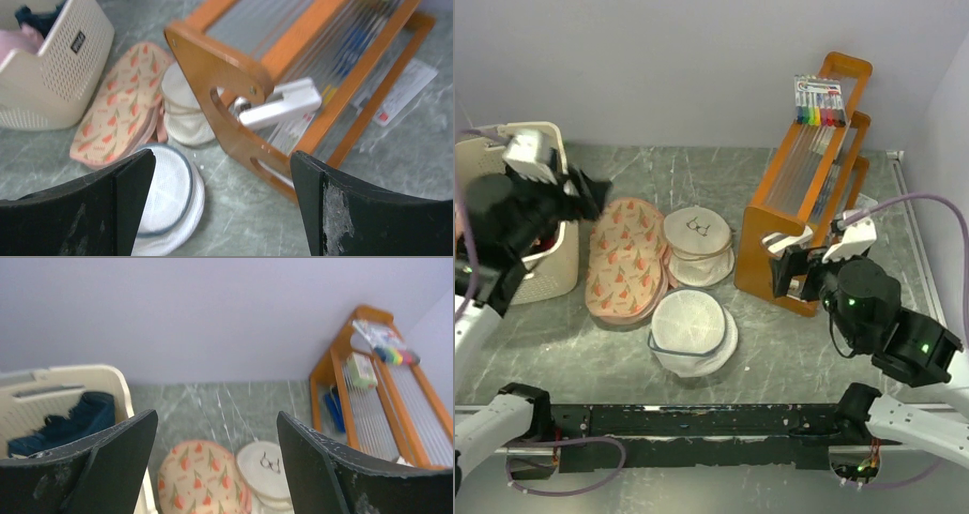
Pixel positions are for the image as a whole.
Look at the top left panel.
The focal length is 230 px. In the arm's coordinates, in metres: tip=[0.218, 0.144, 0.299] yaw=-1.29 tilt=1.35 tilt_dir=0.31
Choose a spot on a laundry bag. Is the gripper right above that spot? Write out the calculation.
Laundry bag: at (166, 186)
Going straight down, the gripper lands at: (253, 213)
Error right in the picture ≈ -0.154 m
Error up in the picture ≈ 0.046 m
Picture right, in the arm's axes = (cos(yaw), sin(yaw)) = (cos(-1.29), sin(-1.29)) = (0.277, -0.961)
Picture up, in the arm's axes = (-sin(yaw), cos(yaw)) = (0.961, 0.277)
Move = error right * picture right + error up * picture up = -0.154 * (0.277, -0.961) + 0.046 * (0.961, 0.277) = (0.002, 0.161) m
Goal = tip + move = (0.218, 0.144) + (0.002, 0.161) = (0.220, 0.305) m
Distance to move = sqrt(0.002^2 + 0.161^2) = 0.161 m
Lined up (within 0.02 m)? 0.161 >= 0.02, so no
